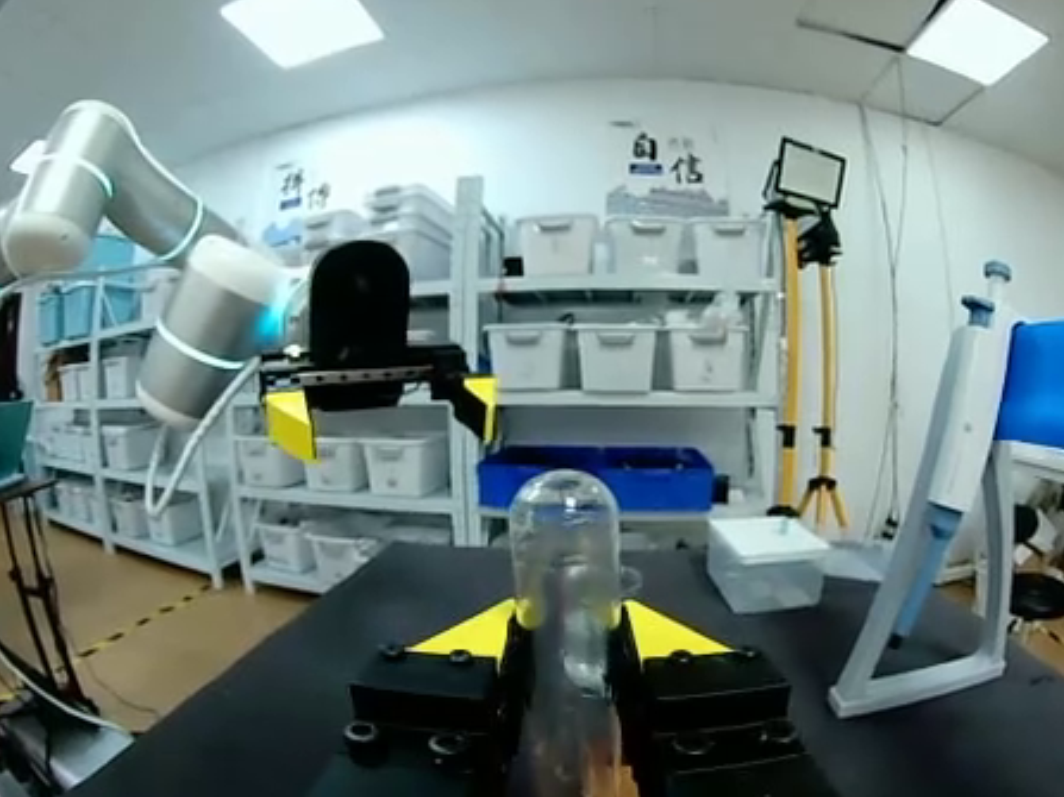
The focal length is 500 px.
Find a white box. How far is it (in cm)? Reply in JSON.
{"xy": [615, 350], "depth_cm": 169.5}
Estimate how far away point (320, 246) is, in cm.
184.2
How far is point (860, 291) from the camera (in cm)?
218.8
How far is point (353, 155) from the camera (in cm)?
234.6
